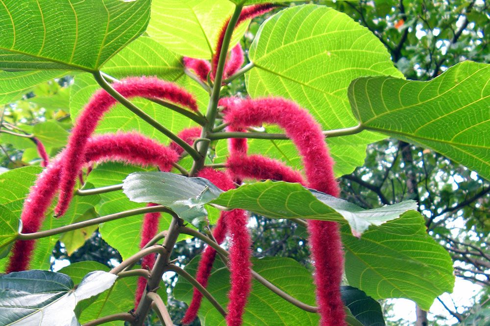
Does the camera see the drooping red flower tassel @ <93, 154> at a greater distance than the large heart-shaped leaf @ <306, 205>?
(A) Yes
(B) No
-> A
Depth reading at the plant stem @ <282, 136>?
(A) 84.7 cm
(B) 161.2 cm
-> A
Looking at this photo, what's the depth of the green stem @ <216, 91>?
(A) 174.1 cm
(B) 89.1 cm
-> B
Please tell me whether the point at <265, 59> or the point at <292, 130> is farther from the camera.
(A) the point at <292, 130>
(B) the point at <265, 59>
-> B
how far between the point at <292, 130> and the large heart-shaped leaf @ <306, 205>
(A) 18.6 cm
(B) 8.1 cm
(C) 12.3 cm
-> C
